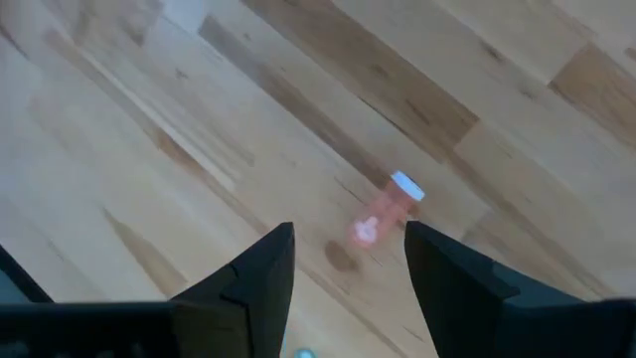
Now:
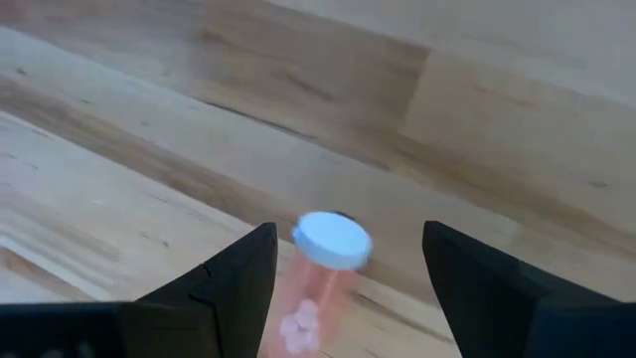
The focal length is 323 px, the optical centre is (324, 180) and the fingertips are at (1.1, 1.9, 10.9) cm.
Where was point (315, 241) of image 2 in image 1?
[396, 182]
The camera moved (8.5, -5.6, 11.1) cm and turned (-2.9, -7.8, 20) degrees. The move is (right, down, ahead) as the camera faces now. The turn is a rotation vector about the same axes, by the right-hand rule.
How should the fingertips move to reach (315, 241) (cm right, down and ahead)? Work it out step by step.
In image 1: (396, 182)
Lens distortion: small
With the camera's turn undone = (396, 182) rotated by (2.9, 7.8, -20) degrees = (437, 132)
Shift in x = 437 - 315 = 122 px
Pixels from centre = 437 - 324 = 113 px
Depth = (focal length · move right - pixels from centre · move ahead) / shift = (323 · 8.5 - 113 · 11.1) / 122 = (2745.5 - 1254.3) / 122 = 1491.2 / 122 = 12.2 cm
Right of the camera = (x - centre x) · depth / focal length = (315 - 324) · 12.2 / 323 = -0.3 cm
Down from the camera = (y - centre y) · depth / focal length = (241 - 180) · 12.2 / 323 = 2.3 cm
Offset = (right, down, depth) - fingertips = (-0.3, 2.3, 12.2) - (1.1, 1.9, 10.9) = (-1.4, 0.4, 1.3) cm
Between the fingers? maybe
